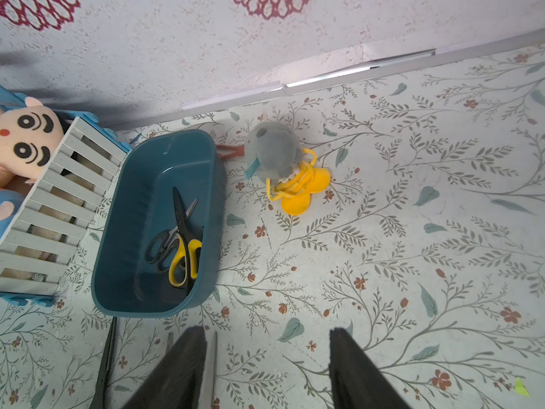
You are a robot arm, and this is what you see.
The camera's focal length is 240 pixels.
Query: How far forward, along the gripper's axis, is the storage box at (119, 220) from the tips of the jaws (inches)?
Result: 10 inches
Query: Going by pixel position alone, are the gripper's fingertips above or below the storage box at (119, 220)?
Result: Below
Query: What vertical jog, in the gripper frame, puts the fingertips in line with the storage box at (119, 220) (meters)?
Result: Down: 0.09 meters
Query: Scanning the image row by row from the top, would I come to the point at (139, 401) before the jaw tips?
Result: No
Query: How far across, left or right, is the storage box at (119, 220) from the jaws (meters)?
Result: Left: 0.22 meters
